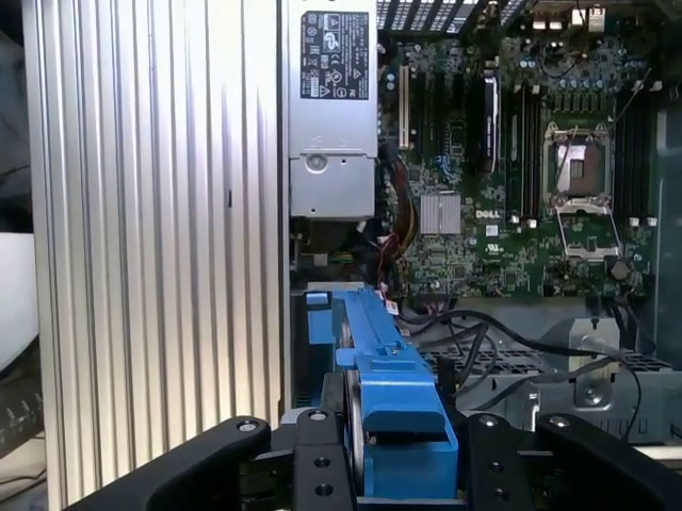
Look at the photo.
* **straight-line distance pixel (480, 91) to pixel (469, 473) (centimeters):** 39.9
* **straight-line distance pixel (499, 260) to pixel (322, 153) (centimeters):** 26.2
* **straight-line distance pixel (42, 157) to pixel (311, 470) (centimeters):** 54.8
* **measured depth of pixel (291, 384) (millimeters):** 321
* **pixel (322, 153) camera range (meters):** 0.315
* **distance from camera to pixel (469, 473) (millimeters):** 84
